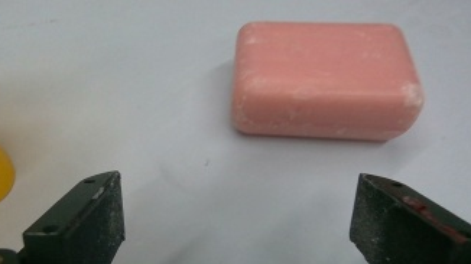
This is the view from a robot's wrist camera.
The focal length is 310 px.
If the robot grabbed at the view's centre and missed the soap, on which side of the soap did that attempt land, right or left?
Left

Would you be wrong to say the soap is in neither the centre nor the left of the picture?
No

